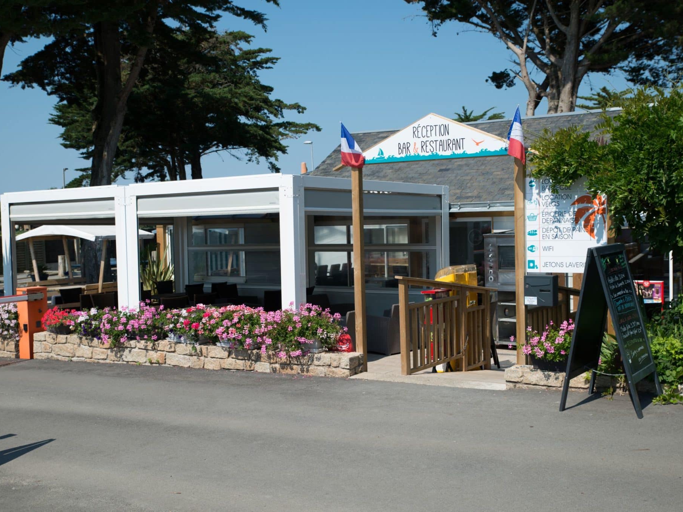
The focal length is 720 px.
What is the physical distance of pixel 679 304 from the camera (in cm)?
730

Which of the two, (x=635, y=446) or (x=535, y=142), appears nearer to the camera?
(x=635, y=446)

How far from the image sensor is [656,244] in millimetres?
7056

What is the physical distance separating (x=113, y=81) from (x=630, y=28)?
16.9 metres

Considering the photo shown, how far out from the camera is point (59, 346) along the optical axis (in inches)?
418

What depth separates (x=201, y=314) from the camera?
9296mm

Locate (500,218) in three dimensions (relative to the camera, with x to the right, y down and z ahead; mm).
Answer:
(2969, -702, 13418)

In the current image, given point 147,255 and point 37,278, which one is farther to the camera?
point 147,255

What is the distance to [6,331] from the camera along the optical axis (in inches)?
438

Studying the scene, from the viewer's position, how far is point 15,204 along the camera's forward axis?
41.3 feet

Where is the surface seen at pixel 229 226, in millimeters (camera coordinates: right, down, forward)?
(-2410, -640, 15554)

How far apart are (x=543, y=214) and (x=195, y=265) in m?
10.2

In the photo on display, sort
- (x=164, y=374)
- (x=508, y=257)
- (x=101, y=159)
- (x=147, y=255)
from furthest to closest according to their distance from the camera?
(x=147, y=255) → (x=101, y=159) → (x=508, y=257) → (x=164, y=374)

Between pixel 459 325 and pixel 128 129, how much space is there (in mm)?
24353

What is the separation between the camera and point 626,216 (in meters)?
6.92

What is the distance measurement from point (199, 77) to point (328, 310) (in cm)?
2638

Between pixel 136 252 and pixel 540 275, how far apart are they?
20.0ft

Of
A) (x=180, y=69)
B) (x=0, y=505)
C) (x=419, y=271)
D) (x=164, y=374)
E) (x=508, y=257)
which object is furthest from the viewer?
(x=180, y=69)

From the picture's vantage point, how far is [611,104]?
23.6 ft

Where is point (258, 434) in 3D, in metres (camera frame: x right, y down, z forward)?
(-0.72, 1.55, 6.27)

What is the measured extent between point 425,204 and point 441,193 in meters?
0.52

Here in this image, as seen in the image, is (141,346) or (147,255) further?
(147,255)

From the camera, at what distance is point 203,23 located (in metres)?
22.2
